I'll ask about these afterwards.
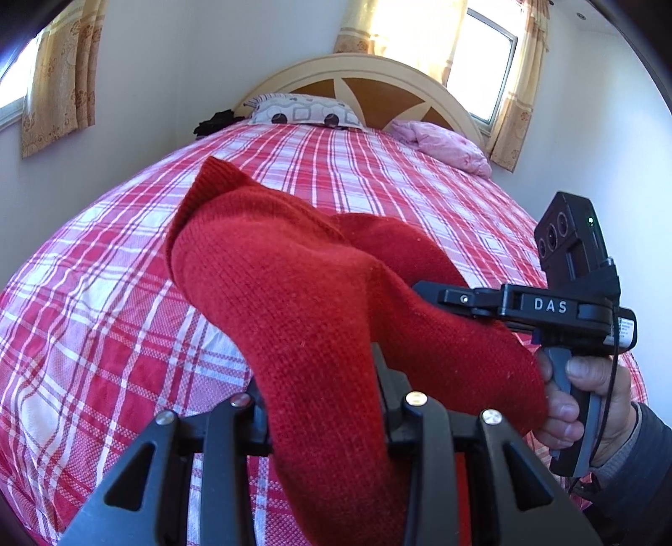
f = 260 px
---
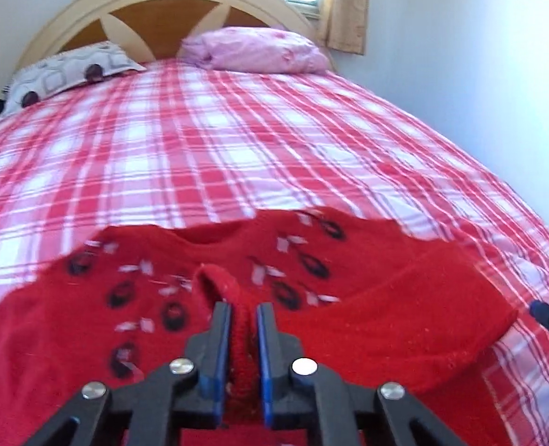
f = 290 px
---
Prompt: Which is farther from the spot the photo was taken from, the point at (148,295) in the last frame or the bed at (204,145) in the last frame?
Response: The bed at (204,145) in the last frame

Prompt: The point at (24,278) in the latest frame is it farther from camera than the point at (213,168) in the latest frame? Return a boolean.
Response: False

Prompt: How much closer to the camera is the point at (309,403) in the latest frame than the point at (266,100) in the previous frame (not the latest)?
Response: 0.959m

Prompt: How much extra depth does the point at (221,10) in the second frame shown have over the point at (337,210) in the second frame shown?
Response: 0.850m

